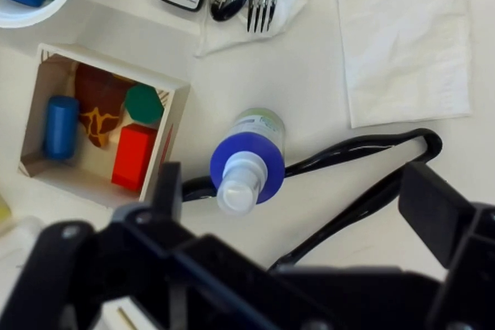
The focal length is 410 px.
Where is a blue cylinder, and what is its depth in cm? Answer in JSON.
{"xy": [61, 127], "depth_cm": 40.8}
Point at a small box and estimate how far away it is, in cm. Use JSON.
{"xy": [105, 65], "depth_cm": 36.3}
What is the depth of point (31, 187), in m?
0.466
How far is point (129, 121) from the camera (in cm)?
42.8
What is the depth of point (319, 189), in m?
0.413
